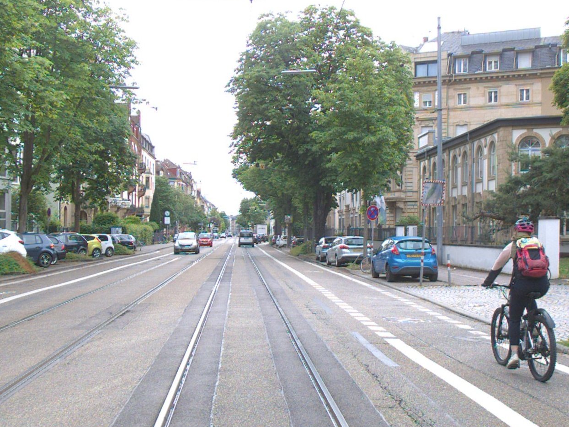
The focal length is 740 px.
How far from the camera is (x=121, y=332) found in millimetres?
11172

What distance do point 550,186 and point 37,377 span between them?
33.1 metres

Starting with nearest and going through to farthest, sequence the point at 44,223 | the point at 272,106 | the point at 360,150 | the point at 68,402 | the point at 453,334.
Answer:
the point at 68,402
the point at 453,334
the point at 360,150
the point at 272,106
the point at 44,223

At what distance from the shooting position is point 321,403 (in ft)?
22.0

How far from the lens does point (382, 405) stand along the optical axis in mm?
6652

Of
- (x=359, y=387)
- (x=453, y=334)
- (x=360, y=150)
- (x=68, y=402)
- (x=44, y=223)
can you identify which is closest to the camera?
(x=68, y=402)

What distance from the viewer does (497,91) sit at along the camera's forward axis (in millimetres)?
71184

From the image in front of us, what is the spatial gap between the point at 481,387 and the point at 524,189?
32.2 meters

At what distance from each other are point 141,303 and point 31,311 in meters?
2.49

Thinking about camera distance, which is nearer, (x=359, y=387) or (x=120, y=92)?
(x=359, y=387)

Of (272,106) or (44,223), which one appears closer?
(272,106)

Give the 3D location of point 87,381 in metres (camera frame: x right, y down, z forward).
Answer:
(-2.02, 1.64, 7.50)

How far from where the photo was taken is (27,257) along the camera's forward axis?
2880 cm

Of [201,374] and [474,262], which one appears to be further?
[474,262]

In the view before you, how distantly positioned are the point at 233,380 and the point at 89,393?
1.52 meters

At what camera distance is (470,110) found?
72119mm

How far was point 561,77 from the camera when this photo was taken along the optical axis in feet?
116

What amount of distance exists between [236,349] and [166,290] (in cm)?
980

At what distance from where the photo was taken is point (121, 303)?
15.6 meters

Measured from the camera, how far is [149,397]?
688 cm

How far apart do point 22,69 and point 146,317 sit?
16.6 m

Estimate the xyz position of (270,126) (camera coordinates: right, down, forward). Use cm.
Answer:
(-102, -603, 5391)

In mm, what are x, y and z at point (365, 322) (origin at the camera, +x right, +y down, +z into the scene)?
(1450, 1849, 13154)
